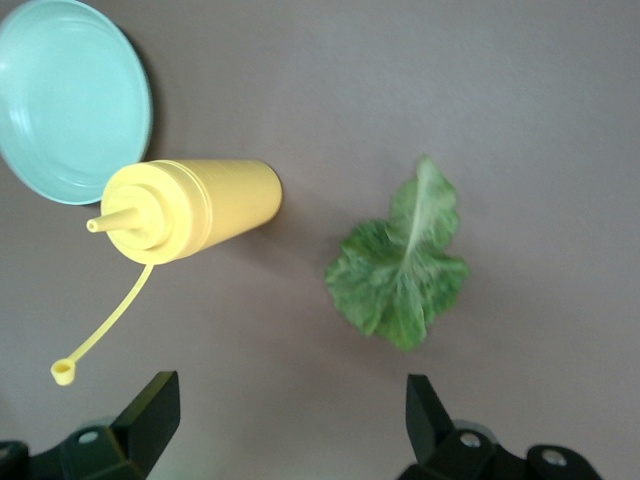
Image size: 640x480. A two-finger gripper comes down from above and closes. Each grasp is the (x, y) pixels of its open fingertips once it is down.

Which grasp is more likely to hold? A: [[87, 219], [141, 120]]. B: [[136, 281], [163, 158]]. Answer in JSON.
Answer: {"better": "B", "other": "slips"}

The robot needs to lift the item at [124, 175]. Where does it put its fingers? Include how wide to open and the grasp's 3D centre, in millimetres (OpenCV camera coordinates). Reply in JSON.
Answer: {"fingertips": [[122, 165], [149, 267]], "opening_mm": 59, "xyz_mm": [-106, -14, 218]}

